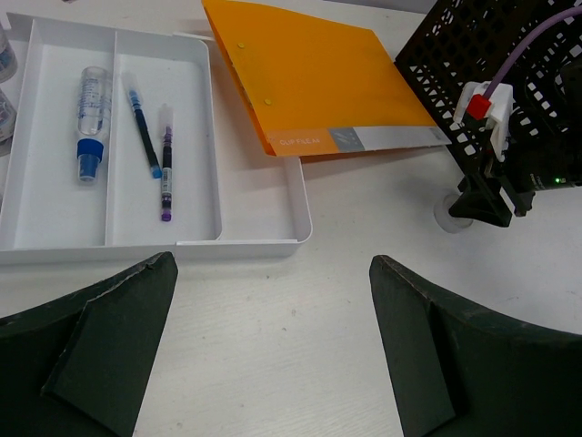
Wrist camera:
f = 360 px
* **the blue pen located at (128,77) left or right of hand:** Left
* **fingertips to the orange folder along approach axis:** 0.335 m
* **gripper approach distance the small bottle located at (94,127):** 0.213 m
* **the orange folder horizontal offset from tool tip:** Right by 0.051 m
